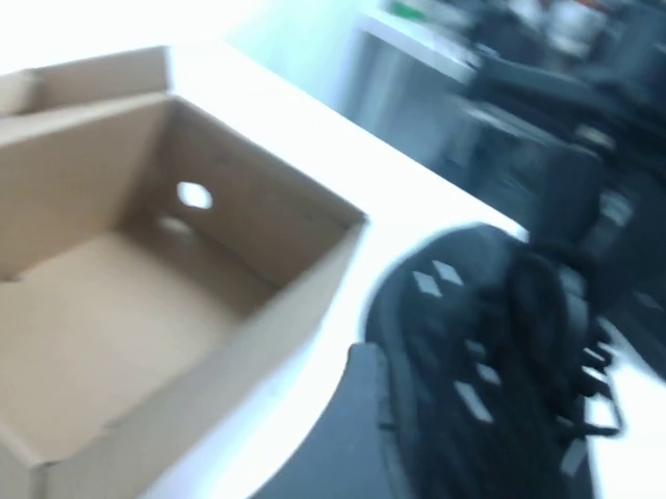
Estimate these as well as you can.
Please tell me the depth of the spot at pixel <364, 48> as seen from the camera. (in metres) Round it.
That's 1.41 metres.
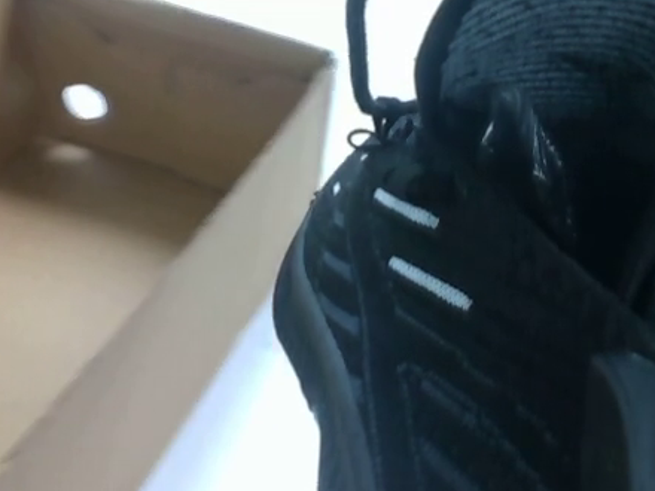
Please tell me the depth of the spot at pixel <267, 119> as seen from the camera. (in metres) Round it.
That's 0.53 metres.
